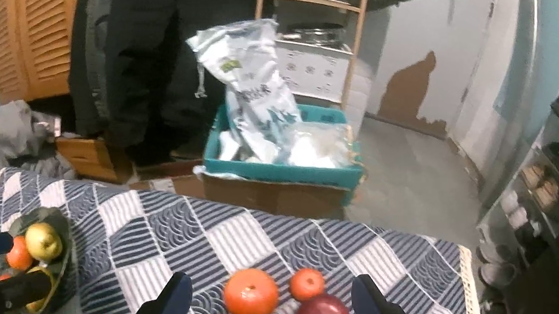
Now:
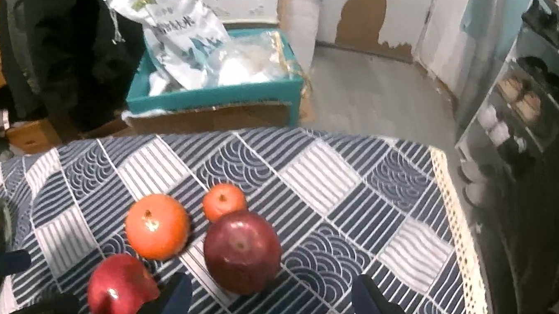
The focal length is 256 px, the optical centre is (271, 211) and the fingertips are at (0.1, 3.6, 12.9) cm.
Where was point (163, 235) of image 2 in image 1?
[260, 305]
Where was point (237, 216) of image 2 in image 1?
[325, 299]
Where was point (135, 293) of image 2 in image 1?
out of view
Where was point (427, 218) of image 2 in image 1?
[450, 305]
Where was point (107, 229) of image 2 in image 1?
[194, 285]
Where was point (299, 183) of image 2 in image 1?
[360, 271]
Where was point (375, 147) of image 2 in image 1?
[419, 245]
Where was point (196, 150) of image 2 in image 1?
[282, 231]
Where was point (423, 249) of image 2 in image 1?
out of view
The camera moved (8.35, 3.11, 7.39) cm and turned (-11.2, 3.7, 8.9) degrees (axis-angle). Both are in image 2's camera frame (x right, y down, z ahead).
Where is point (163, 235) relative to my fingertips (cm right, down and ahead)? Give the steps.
Same point in image 1: (260, 305)
Lens distortion: too large to triangulate
Depth ≈ 22.0 cm
Right of the camera ≈ -9.9 cm
Down from the camera ≈ 2.2 cm
Offset = (right, down, depth) - fingertips = (-9.9, 2.2, 22.0) - (0.1, 3.6, 12.9) = (-10.0, -1.4, 9.1) cm
Between the fingers? no
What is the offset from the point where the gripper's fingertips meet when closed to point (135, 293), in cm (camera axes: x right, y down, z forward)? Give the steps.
Same point in image 1: out of view, so can't triangulate
Depth ≈ 17.2 cm
Right of the camera ≈ -10.5 cm
Down from the camera ≈ 6.3 cm
Offset = (right, down, depth) - fingertips = (-10.5, 6.3, 17.2) - (0.1, 3.6, 12.9) = (-10.6, 2.7, 4.3) cm
Between the fingers? no
